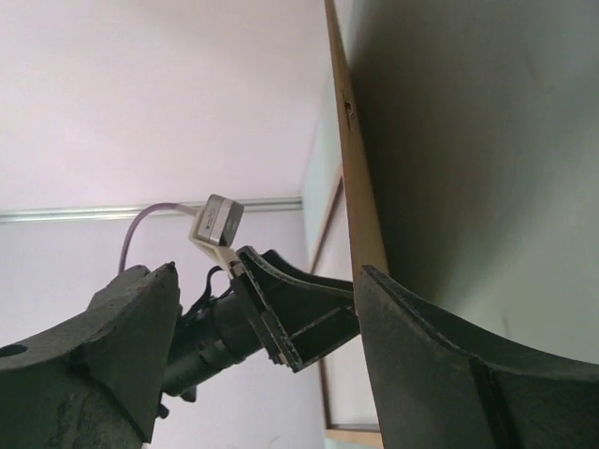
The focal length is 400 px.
**What's the camera's distance to the spot at pixel [594, 286]?**
17.3 cm

**Please estimate how far the spot at pixel [136, 340] lies from the spot at pixel [294, 23].**
55.5 cm

**What's the length of the vector from the spot at pixel [94, 168] to the spot at pixel [504, 252]?**
87.6 cm

**Give the depth of the spot at pixel [299, 206] relative to the camera.**
116.4 cm

**How much distance separates the camera from the spot at pixel [136, 340]?**
9.6 cm

**Tell me if the spot at pixel [294, 23] is beyond 100 cm from the camera. True or false?**
False

**Given the spot at pixel [504, 252] and the spot at pixel [320, 118], return the one farther from the camera.**
The spot at pixel [320, 118]

**Give me the depth of the spot at pixel [94, 168].**
87.6 cm

